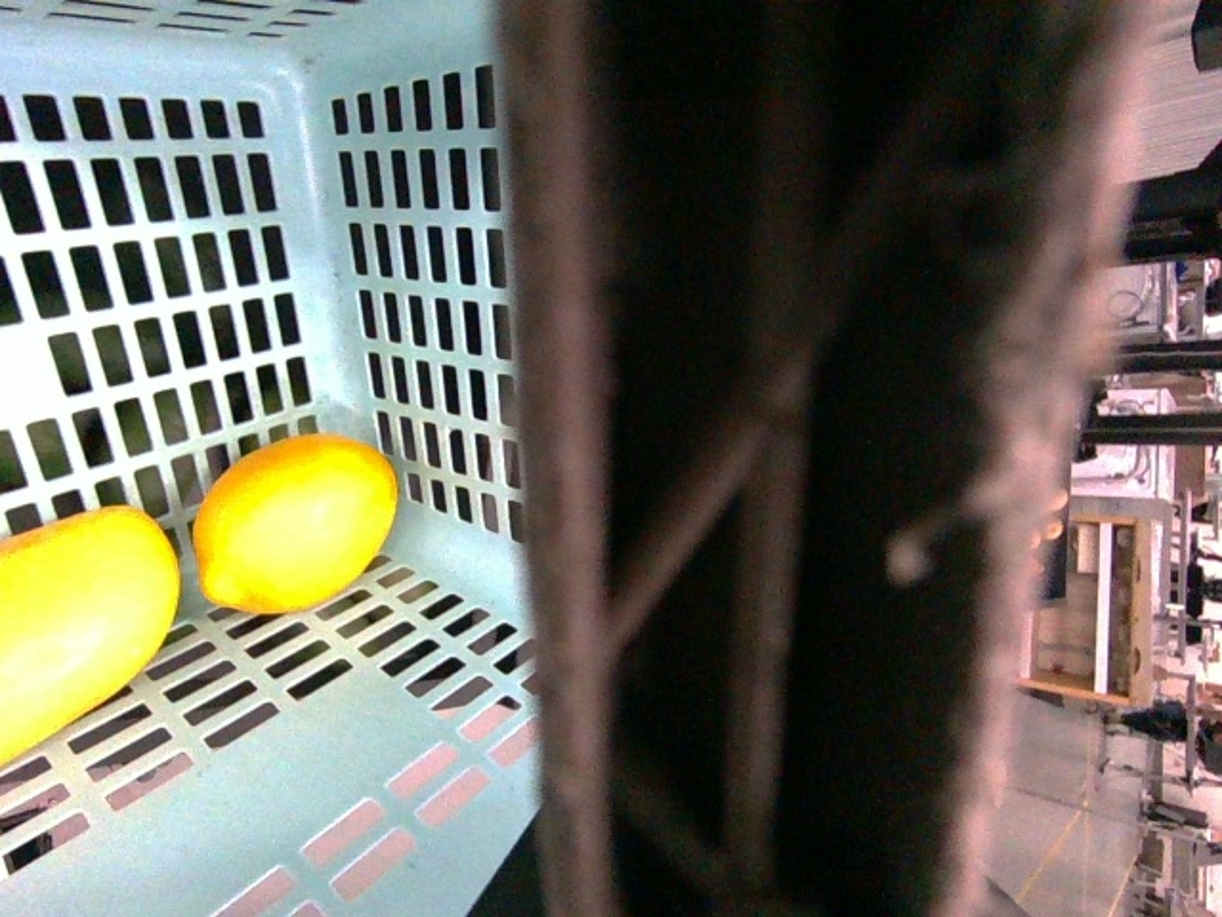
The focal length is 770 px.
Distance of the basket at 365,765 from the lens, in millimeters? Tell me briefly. Measured from the camera, the basket at 365,765 is 256 mm away.
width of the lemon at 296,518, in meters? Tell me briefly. Side to side, the width of the lemon at 296,518 is about 0.077 m.
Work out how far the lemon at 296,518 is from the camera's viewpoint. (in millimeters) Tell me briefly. The lemon at 296,518 lies at roughly 286 mm from the camera.
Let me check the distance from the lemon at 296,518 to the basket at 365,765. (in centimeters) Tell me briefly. The Euclidean distance from the lemon at 296,518 to the basket at 365,765 measures 9.3 cm.
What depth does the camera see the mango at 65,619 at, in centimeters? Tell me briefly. The mango at 65,619 sits 23.7 cm from the camera.
